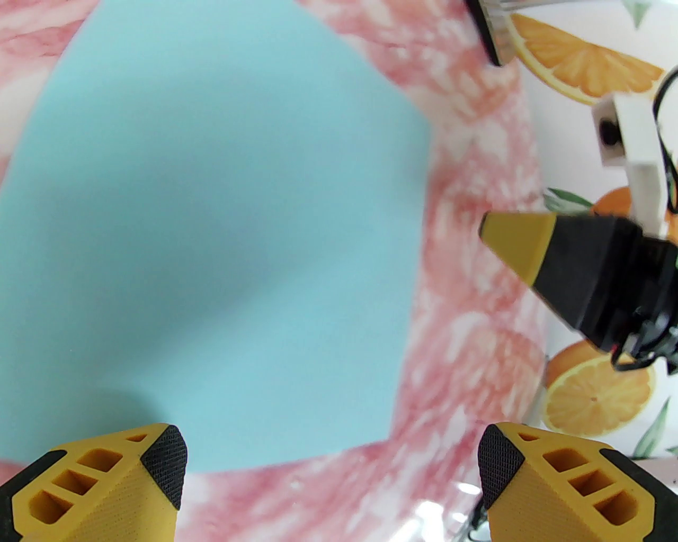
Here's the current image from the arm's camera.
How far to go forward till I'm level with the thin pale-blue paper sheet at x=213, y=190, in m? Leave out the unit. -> 0.05
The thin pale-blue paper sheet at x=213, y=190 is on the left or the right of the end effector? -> left
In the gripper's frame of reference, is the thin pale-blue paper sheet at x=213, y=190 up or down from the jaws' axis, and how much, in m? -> 0.06 up
